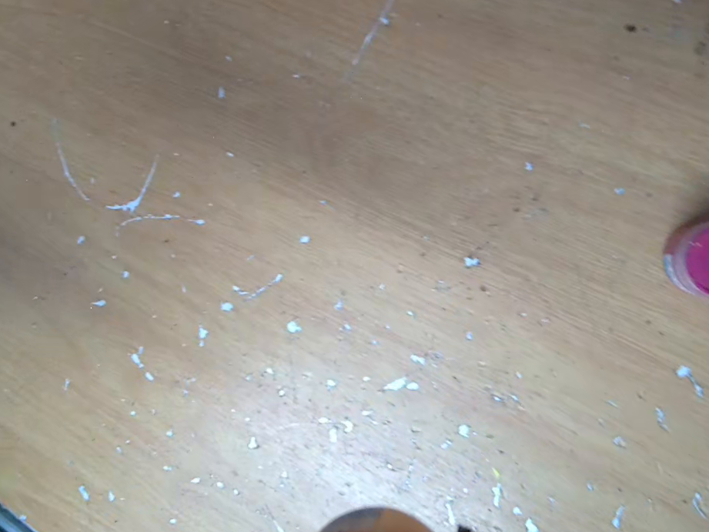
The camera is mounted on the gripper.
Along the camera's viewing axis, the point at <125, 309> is 14.3 in out.
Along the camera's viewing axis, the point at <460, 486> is 11.7 in out.
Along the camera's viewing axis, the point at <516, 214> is 11.1 in out.
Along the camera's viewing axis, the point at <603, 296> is 10.7 in out.
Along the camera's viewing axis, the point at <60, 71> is 14.6 in out.
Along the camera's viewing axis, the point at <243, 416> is 13.3 in out.
